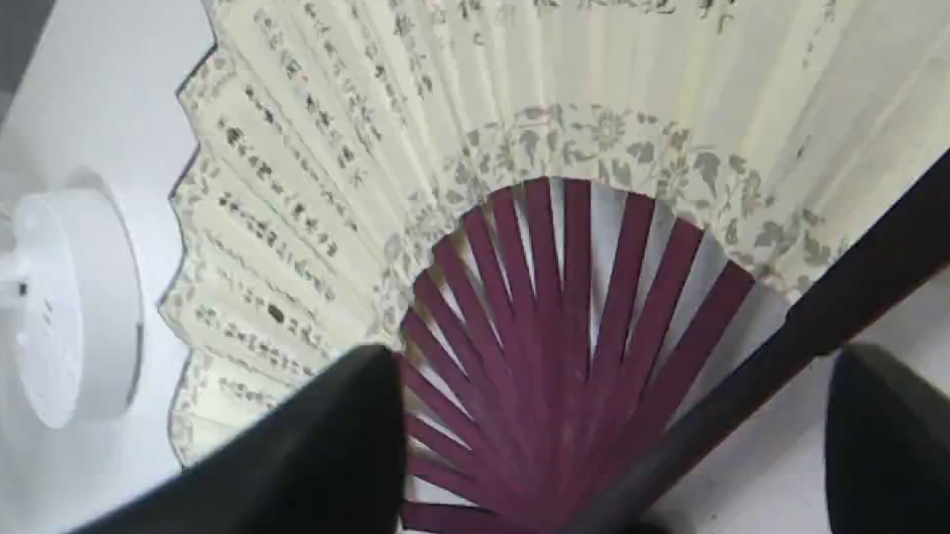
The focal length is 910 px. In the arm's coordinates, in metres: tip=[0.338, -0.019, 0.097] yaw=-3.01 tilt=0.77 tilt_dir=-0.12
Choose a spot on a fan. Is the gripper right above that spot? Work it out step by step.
Fan: pixel (523, 51)
Going straight down, the gripper lands at: (897, 288)
Offset right in the picture ≈ -0.125 m
Offset up in the picture ≈ 0.043 m
Picture right, in the arm's axes = (cos(yaw), sin(yaw)) = (cos(-3.01), sin(-3.01)) = (-0.991, -0.131)
Picture up, in the arm's axes = (-sin(yaw), cos(yaw)) = (0.131, -0.991)
Move = offset right × picture right + offset up × picture up = -0.125 × (-0.991, -0.131) + 0.043 × (0.131, -0.991) = (0.130, -0.026) m
Goal = tip + move = (0.338, -0.019) + (0.130, -0.026) = (0.468, -0.045) m
Distance to move = √(0.130² + (-0.026)²) = 0.133 m
Lined up (within 0.02 m)? 0.133 ≥ 0.02, so no
